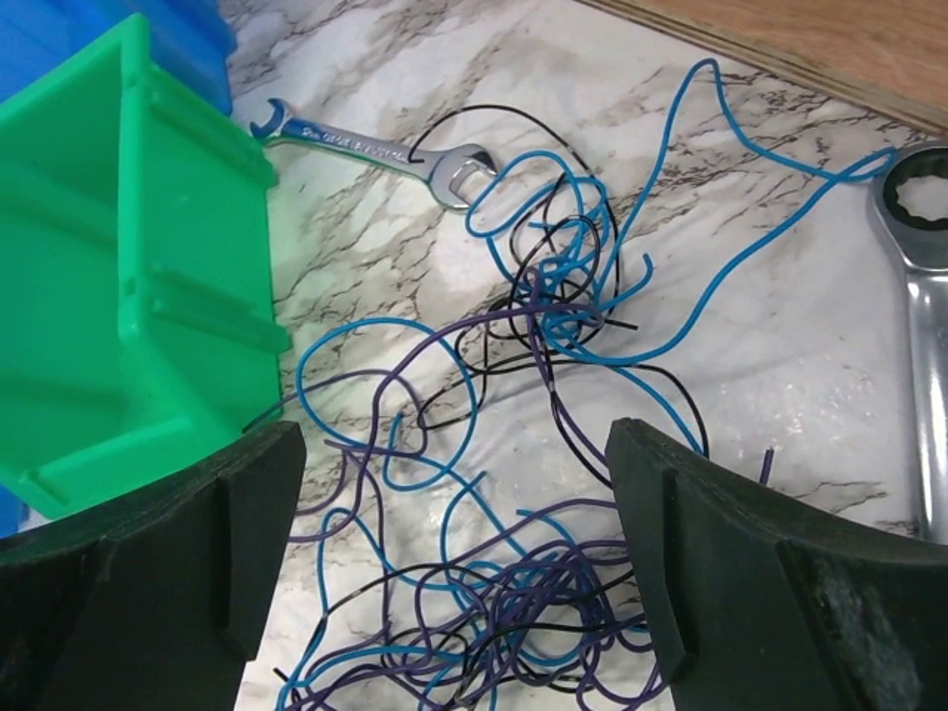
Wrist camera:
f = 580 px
How big is the gap between the gripper tips and the blue bin located at (40, 30), in meters? Answer: 0.440 m.
how much further does the gripper need to advance to be level with the green bin located at (142, 339)
(in meters) Answer: 0.047 m.
Robot self-check: advance 0.32 m in gripper direction; still short of the silver wrench located at (442, 169)? Answer: No.
Operator question: is the green bin located at (142, 339) on the right of the gripper? Answer: No.
